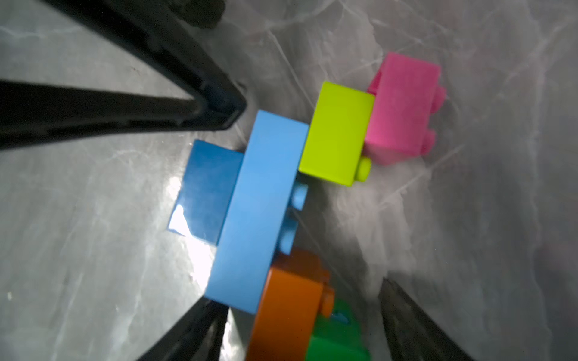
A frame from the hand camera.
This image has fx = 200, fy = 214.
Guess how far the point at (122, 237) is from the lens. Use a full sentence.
The distance between the lens and the point at (122, 237) is 4.0 in.
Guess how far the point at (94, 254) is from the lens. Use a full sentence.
The distance between the lens and the point at (94, 254) is 3.9 in.
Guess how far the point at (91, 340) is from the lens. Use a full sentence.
The distance between the lens and the point at (91, 340) is 3.9 in.
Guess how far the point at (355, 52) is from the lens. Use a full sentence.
The distance between the lens and the point at (355, 52) is 4.0 in.
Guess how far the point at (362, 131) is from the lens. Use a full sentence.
The distance between the lens and the point at (362, 131) is 2.7 in.
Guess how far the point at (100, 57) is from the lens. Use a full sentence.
The distance between the lens and the point at (100, 57) is 4.2 in.
